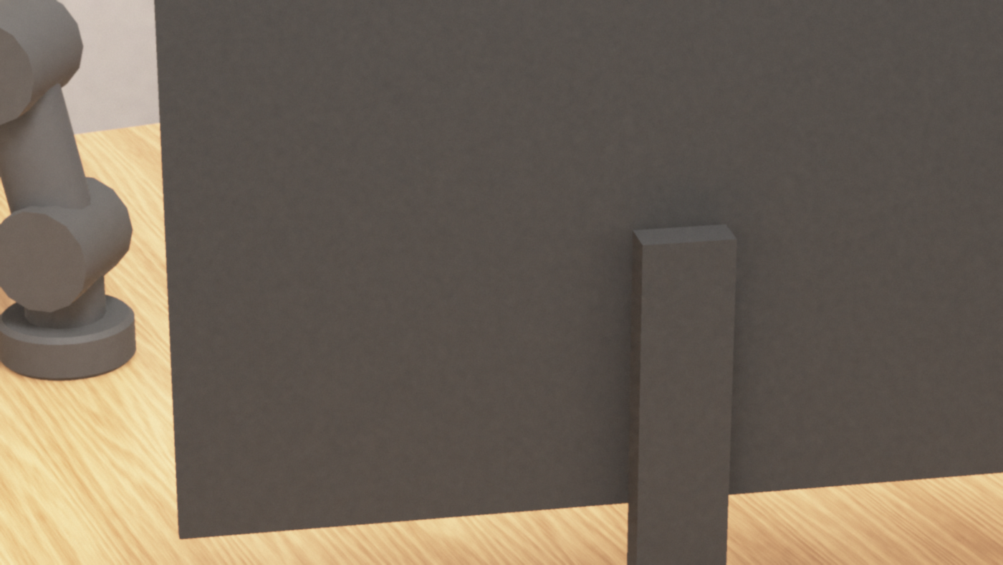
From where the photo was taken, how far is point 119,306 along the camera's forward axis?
2.192m

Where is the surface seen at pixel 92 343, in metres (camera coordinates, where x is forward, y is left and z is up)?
(2.138, 0.306, -0.046)

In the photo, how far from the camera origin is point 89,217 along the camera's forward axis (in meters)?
2.132

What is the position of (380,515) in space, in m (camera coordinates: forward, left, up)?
(1.677, 0.071, -0.137)

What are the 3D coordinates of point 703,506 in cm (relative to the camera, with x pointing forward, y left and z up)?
(168.4, -11.9, -13.2)

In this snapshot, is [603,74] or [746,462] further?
[746,462]

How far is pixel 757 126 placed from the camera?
163.3cm

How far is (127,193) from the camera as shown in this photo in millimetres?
2540

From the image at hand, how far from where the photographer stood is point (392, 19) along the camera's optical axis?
157.0cm

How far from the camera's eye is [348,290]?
1623 mm

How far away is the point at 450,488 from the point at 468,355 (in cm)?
8.5

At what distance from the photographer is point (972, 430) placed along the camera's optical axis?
1730mm

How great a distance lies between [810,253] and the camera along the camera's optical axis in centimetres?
166.7

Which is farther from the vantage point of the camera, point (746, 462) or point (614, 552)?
point (614, 552)

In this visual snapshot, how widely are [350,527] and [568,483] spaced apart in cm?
26.7

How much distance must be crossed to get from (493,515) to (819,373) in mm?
322

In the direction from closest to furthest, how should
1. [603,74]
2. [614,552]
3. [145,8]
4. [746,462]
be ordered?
[603,74] → [746,462] → [614,552] → [145,8]

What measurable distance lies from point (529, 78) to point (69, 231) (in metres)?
0.610

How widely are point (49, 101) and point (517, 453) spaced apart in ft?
1.949

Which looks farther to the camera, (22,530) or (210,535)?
(22,530)

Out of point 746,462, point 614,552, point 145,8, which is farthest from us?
point 145,8

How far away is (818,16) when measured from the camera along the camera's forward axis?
1.615 meters

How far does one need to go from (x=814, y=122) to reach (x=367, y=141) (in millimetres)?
259
